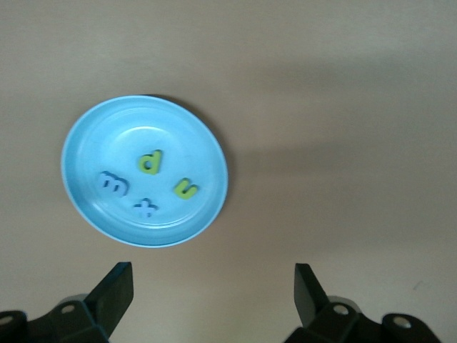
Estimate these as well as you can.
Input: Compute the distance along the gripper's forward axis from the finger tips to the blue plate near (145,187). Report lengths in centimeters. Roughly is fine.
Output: 20 centimeters
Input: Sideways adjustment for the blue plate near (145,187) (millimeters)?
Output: left by 102 millimeters
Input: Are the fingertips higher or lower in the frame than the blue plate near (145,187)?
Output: lower
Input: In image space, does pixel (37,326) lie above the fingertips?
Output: no
